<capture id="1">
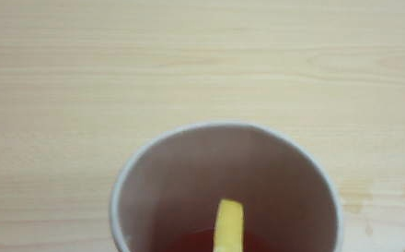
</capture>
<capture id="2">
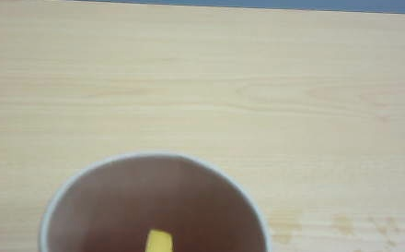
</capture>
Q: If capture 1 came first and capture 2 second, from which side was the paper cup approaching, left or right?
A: Right
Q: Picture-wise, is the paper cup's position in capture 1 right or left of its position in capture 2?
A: Right
